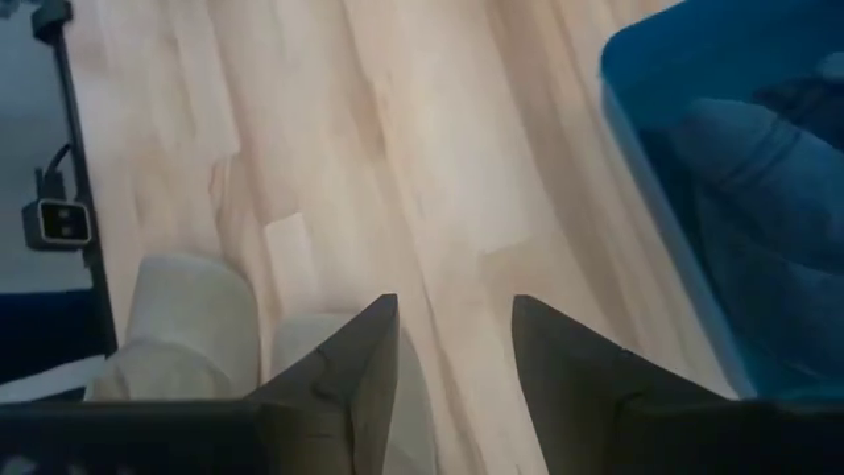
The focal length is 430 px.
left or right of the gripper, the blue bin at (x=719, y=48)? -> Hmm, right.
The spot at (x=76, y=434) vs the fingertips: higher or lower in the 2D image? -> The spot at (x=76, y=434) is lower in the 2D image.
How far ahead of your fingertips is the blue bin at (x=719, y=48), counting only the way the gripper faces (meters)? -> 0.227 m or so.
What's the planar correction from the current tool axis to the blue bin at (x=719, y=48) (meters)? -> Move the gripper 0.197 m to the right and 0.077 m up.
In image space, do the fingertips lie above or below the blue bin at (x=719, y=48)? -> In the photo, the fingertips are below the blue bin at (x=719, y=48).
